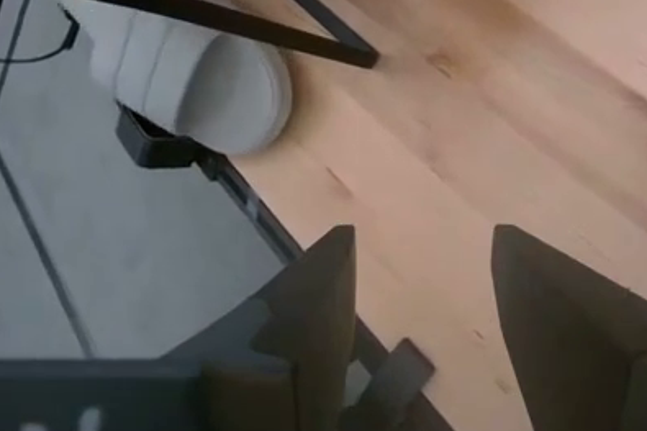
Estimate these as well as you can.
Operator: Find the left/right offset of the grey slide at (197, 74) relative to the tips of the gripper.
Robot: Best guess: 122 millimeters left.
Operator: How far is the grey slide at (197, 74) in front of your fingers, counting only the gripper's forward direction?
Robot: Approximately 222 millimeters.
